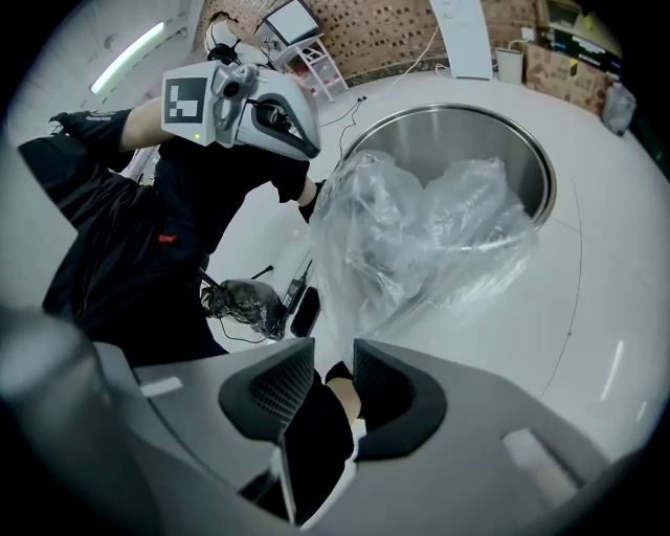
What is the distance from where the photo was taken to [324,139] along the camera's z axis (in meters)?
0.933

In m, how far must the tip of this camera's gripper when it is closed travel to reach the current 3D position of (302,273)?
0.484

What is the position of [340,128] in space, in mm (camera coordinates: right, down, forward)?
(40, -920, 893)

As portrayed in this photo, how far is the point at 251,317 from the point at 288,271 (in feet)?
0.732

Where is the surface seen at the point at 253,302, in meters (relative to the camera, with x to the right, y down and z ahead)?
(-0.260, 0.128, 0.467)

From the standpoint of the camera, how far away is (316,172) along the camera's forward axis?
2.615ft

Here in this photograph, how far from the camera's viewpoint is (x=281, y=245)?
699mm

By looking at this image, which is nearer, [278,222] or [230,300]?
[230,300]

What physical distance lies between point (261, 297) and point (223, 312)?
0.453ft

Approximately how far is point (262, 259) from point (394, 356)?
77.4cm

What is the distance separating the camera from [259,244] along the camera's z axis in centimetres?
80.4

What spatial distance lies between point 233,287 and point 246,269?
410 millimetres

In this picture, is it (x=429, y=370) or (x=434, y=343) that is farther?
(x=434, y=343)

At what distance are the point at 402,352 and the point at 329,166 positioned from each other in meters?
0.878

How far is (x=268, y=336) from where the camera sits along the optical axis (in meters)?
0.505

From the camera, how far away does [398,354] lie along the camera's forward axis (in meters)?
0.078

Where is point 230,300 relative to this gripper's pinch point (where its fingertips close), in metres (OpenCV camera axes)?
(-0.301, 0.062, 0.305)

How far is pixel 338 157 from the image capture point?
74.9cm

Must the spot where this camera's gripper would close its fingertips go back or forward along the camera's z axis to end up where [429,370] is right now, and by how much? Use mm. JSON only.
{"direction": "back", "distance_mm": 49}

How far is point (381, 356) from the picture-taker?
0.080 metres

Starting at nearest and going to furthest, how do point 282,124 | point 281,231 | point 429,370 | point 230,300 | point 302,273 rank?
point 429,370, point 282,124, point 230,300, point 302,273, point 281,231

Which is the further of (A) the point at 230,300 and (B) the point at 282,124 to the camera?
(A) the point at 230,300

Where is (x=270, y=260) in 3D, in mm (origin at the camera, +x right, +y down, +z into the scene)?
(-298, -10, 704)

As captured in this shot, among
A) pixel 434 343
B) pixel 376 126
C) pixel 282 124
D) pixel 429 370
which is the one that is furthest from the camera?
pixel 434 343

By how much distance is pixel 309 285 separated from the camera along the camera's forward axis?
0.538 metres

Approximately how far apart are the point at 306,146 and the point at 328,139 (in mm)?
1010

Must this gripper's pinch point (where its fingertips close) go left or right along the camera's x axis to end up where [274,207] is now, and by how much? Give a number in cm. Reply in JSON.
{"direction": "left", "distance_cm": 34.0}
